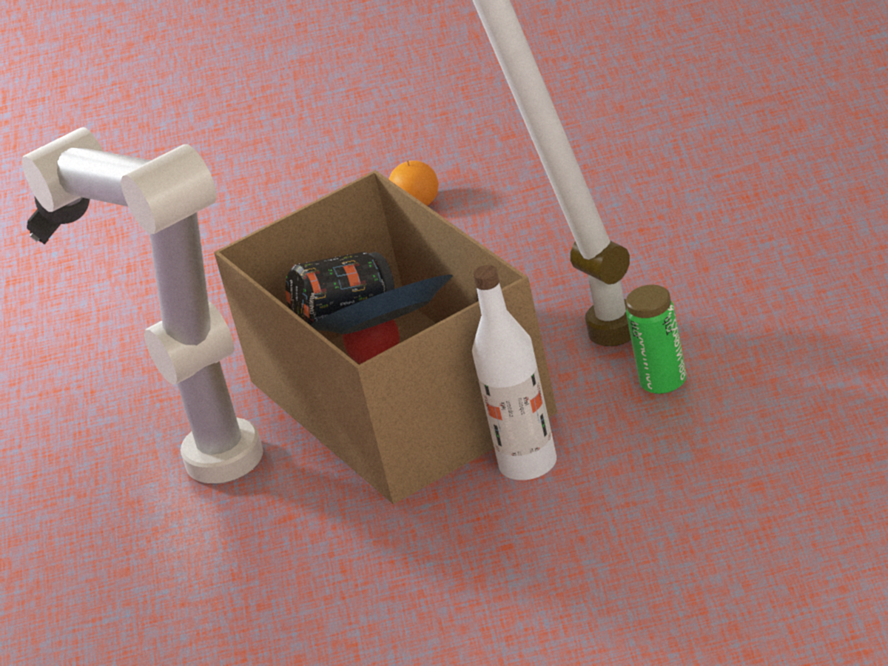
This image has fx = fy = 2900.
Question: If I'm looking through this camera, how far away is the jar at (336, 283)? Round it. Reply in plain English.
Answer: I'd say 13 ft.

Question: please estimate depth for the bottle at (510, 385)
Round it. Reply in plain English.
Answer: Approximately 12 ft.

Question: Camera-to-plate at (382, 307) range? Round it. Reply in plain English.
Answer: It's about 12 ft away.

